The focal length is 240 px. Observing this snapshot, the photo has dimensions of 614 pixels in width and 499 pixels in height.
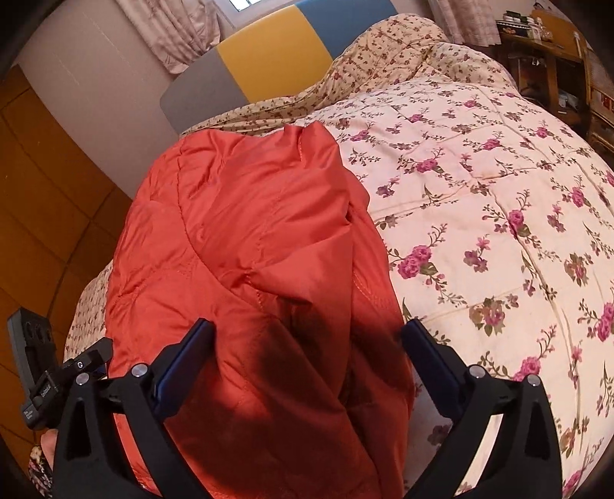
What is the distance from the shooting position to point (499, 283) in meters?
0.123

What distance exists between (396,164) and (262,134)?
0.801 metres

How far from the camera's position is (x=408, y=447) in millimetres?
96

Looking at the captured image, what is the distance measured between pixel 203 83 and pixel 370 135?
917mm

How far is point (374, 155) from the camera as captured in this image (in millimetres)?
259

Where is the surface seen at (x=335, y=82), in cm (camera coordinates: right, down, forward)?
(10.4, -65.0, 69.8)

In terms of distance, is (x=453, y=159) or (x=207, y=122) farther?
(x=207, y=122)

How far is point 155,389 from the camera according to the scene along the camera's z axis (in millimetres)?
58

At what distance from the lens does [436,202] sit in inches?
7.30

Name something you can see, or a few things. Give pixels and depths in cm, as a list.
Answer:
- floral quilt (479, 192): 16.6 cm

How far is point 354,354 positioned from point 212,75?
43.65 inches

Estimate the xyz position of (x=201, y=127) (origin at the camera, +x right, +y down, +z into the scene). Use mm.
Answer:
(-465, -568, 846)

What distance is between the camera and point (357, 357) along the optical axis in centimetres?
11.2

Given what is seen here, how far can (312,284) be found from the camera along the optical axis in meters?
0.115

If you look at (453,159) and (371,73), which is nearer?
(453,159)

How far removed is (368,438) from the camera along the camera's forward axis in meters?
0.087

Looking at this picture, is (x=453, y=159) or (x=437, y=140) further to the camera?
(x=437, y=140)

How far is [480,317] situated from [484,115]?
0.287m
